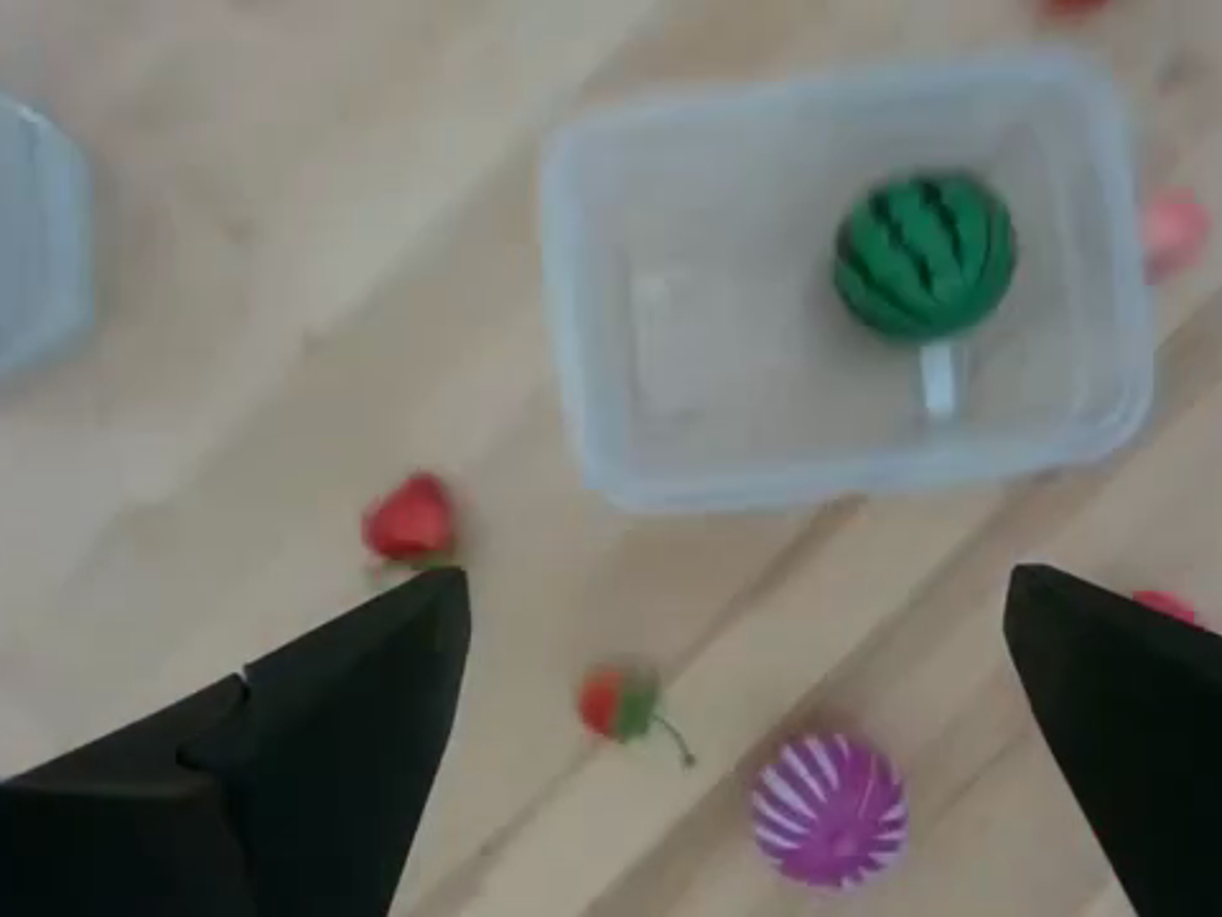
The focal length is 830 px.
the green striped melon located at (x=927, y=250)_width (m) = 0.058
